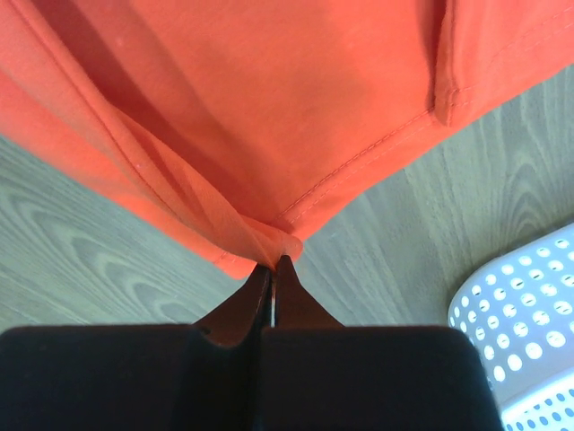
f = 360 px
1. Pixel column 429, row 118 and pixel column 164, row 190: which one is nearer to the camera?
pixel column 164, row 190
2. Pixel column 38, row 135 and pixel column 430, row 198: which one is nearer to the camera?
pixel column 38, row 135
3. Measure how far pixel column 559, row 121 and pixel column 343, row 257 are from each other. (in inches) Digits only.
5.1
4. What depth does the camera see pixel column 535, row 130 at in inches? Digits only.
6.9
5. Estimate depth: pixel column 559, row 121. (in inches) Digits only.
6.9
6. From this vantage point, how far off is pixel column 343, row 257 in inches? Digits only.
8.3
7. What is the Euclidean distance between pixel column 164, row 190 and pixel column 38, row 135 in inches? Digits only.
1.9
